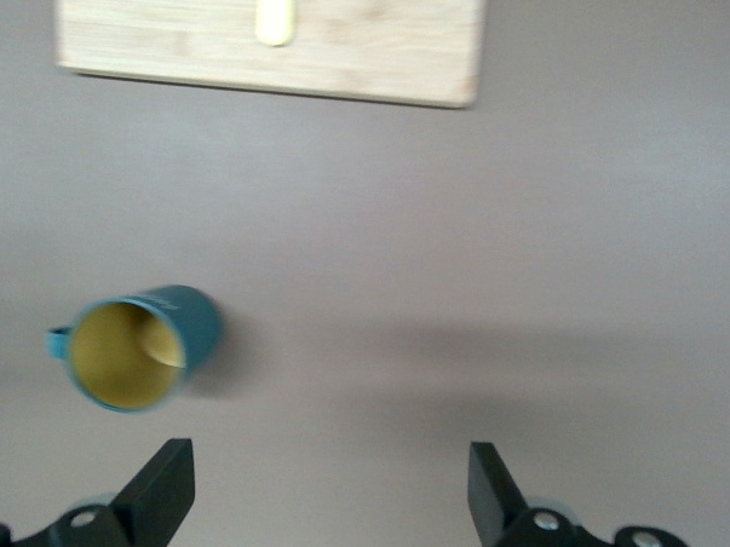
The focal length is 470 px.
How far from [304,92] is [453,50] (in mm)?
125

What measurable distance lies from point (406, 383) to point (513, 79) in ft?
0.905

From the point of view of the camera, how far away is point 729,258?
0.403 meters

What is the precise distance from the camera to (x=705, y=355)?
1.351 feet

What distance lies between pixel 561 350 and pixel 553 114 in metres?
0.204

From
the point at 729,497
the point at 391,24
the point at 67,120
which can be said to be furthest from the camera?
the point at 729,497

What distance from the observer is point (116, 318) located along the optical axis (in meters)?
0.365

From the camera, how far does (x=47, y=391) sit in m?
0.422

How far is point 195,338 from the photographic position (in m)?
0.357

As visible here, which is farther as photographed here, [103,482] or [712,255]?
[103,482]

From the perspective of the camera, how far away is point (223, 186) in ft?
1.321

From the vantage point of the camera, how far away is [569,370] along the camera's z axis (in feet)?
1.361

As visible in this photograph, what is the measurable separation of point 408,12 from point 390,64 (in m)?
0.042

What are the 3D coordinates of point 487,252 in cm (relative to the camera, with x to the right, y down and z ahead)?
(10.6, -1.8, 40.6)

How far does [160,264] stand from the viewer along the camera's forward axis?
1.345 feet

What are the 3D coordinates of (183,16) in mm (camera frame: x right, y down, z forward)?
(-144, -204, 372)

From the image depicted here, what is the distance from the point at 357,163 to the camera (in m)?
0.399

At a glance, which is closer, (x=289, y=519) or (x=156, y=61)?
(x=156, y=61)

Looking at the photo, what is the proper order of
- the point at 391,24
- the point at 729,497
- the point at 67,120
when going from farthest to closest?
the point at 729,497, the point at 67,120, the point at 391,24

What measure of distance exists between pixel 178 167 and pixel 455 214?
241mm

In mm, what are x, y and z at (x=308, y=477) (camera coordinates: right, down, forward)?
(-52, 188, 428)

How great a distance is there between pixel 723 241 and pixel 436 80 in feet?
0.934

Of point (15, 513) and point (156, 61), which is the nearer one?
point (156, 61)
